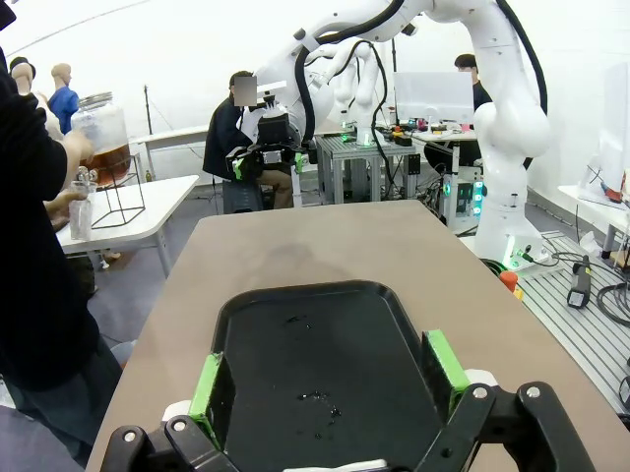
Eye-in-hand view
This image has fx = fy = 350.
Query: Measure how far point column 243, row 57 and point column 207, row 221 are from each other. In m, please.
Result: 3.494 meters.
Query: What's the distance from my viewpoint to point column 293, row 262 (m)?
Result: 0.657 meters.
Query: Is point column 304, row 308 farther from the camera than point column 243, row 57, or is it the other way around?
Result: Point column 243, row 57.
Query: Not the pixel distance, the real one: how far is point column 293, row 262 from point column 270, row 147 (m)?
Result: 0.215 meters.
Query: Find the depth of point column 270, row 147. In m, please.
Result: 0.574 meters.
Query: For this image, determine the depth of point column 109, row 144. In m, please.
Result: 0.783 meters.
Query: Is point column 487, row 330 more than 1 meter from where the picture was taken? Return a boolean.
Result: False
Query: Give me the range from the camera to point column 207, row 221. In m, please.
Result: 0.883 meters.
